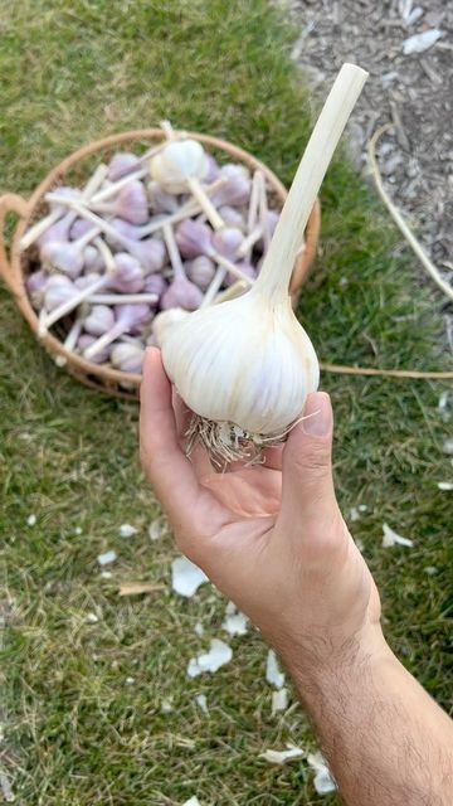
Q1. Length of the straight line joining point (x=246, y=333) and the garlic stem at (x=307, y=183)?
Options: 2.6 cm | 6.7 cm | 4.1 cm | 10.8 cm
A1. 6.7 cm

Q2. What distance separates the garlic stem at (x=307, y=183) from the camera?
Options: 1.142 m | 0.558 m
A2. 0.558 m

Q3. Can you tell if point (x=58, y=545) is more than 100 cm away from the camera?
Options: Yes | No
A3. No

